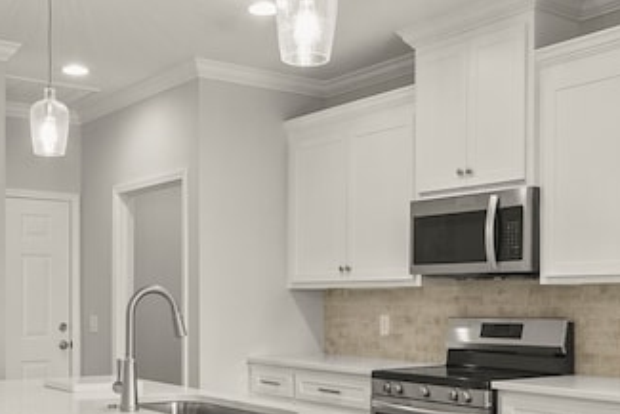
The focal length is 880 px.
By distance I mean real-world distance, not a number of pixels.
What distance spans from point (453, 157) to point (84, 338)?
3.35 meters

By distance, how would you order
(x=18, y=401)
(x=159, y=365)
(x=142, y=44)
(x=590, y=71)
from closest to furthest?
(x=18, y=401), (x=590, y=71), (x=142, y=44), (x=159, y=365)

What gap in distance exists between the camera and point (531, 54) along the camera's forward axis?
401 cm

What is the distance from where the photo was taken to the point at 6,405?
2837 mm

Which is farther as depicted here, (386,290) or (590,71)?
(386,290)

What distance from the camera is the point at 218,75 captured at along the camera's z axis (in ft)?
17.1

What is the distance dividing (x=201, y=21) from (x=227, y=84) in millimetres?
882

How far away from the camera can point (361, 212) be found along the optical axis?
4.92 meters

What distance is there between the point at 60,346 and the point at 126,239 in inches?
40.8

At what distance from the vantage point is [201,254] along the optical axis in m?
5.04

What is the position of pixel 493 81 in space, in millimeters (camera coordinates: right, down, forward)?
(824, -566, 4152)

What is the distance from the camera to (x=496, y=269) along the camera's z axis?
159 inches

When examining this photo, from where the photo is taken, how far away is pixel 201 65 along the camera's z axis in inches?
202

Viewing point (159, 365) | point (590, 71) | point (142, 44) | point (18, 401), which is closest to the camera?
point (18, 401)

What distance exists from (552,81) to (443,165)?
0.68 m

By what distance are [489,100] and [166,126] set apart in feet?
7.07

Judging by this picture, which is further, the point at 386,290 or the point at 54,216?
the point at 54,216

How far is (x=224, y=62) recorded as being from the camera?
5170 millimetres

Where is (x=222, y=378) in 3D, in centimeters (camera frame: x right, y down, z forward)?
(-51, 100, 505)

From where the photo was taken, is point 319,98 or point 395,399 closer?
point 395,399

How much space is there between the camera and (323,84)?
567cm

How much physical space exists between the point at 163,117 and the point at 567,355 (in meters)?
2.81

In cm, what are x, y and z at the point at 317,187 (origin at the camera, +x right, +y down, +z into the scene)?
(4, -11, 523)
